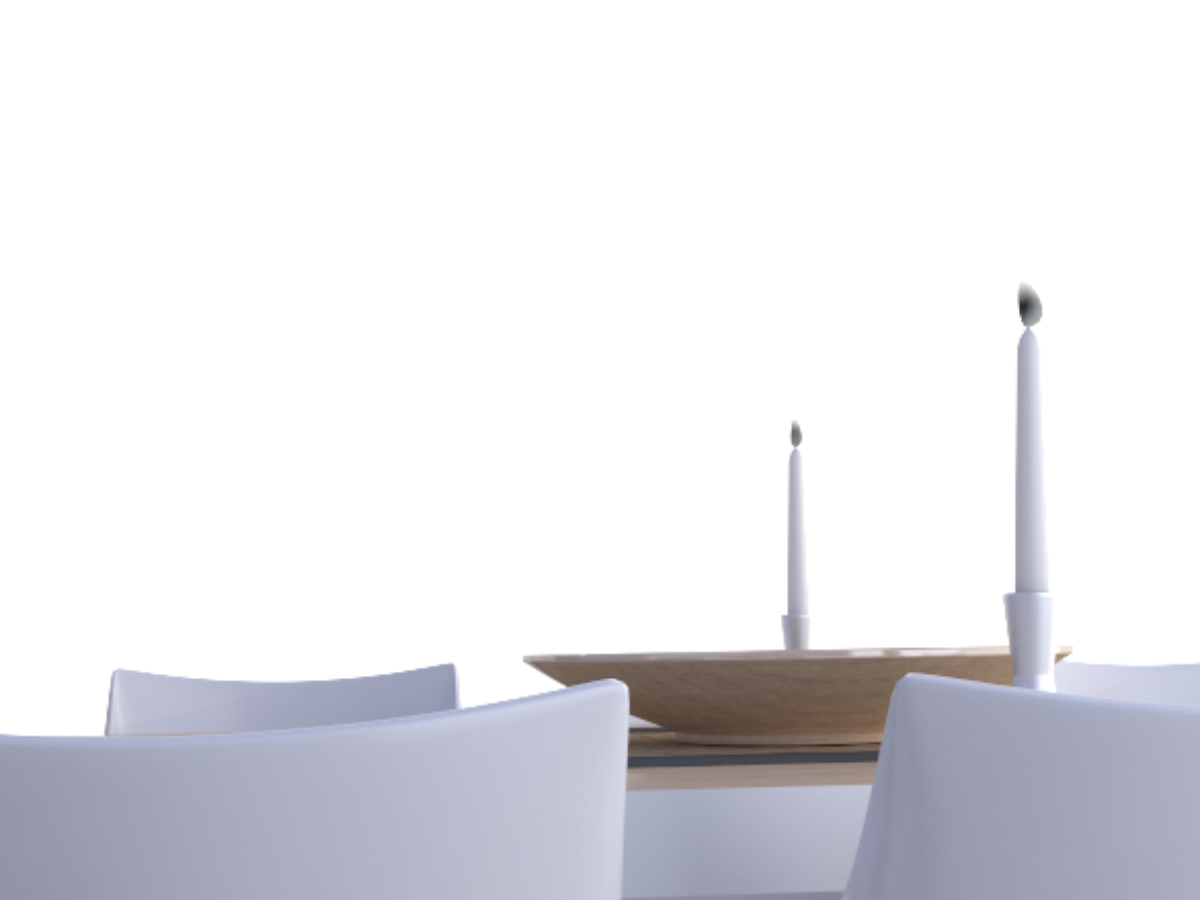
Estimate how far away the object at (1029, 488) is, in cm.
129.4
